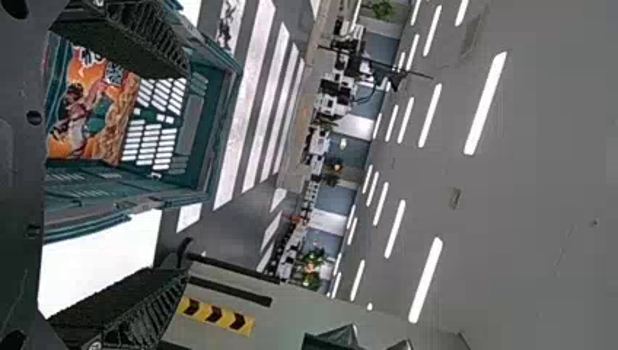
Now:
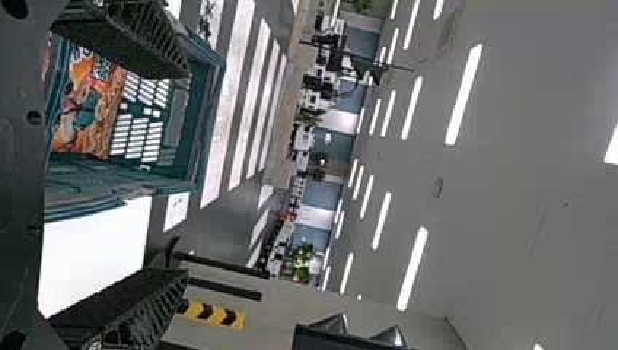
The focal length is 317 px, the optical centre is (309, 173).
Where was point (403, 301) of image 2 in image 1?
[414, 313]
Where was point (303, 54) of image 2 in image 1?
[322, 59]
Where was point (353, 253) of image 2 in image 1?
[365, 260]
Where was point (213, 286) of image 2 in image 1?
[223, 289]
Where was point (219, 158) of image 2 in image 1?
[234, 161]
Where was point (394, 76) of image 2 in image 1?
[412, 83]
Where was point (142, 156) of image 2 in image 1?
[153, 163]
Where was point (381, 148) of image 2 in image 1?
[396, 154]
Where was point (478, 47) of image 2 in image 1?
[502, 55]
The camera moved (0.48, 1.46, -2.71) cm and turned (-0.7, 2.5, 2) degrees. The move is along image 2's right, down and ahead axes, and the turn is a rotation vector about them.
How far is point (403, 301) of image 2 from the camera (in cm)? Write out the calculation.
Same point in image 1: (414, 313)
Lens distortion: small
Corrected for the turn = (414, 313) rotated by (0.7, -2.5, -2) degrees = (403, 303)
Disparity in y = 303 - 301 = 2 px, too small to triangulate
Estimated depth ~ 440.4 cm
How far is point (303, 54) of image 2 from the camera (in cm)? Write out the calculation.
Same point in image 1: (322, 59)
Lens distortion: small
Corrected for the turn = (322, 59) rotated by (0.7, -2.5, -2) degrees = (304, 55)
Disparity in x = 304 - 303 = 1 px, too small to triangulate
Estimated depth ~ 653.4 cm
